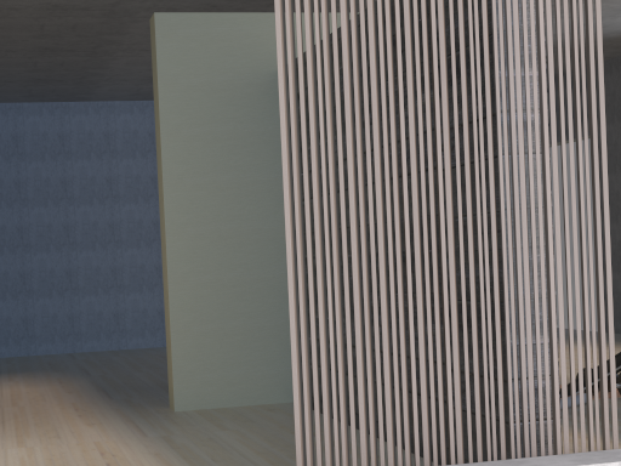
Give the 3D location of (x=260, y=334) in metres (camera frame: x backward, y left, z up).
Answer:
(-6.90, 0.32, -0.65)

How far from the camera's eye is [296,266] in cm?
335

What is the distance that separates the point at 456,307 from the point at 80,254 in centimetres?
880

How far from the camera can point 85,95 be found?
11.4 meters

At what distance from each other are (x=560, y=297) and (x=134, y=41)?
19.7 feet

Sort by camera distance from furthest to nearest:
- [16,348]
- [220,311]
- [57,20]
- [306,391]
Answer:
[16,348] → [57,20] → [220,311] → [306,391]

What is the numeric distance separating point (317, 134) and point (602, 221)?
8.53m

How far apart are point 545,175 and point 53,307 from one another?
888 cm

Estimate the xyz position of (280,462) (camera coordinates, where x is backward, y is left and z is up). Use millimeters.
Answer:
(-4894, 136, -1055)

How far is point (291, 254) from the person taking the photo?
10.8ft

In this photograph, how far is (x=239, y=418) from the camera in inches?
249

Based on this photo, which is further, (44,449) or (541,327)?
(44,449)

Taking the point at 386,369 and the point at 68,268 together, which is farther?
the point at 68,268

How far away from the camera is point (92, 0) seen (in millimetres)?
7390

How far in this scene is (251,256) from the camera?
22.6ft

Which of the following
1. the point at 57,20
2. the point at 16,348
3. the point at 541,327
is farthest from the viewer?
the point at 16,348

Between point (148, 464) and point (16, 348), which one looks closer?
point (148, 464)

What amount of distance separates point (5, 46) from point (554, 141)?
6.21 metres

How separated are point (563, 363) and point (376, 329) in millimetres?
652

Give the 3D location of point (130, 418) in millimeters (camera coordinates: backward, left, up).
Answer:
(-6512, 1106, -1137)

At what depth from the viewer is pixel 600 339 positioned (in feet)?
11.8

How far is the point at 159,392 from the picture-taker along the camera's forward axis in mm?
7750

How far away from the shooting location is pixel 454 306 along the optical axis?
345cm
